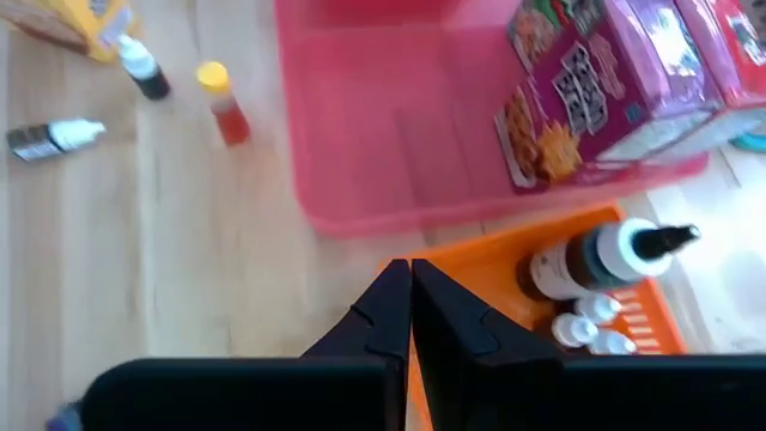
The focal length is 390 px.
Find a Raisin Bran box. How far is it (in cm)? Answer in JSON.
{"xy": [615, 93], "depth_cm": 18.6}
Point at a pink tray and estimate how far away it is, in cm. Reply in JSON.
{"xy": [402, 72], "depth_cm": 30.7}
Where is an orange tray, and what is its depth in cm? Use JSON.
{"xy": [648, 316], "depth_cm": 22.2}
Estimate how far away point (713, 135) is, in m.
0.206
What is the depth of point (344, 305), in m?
0.248
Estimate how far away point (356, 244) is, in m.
0.261
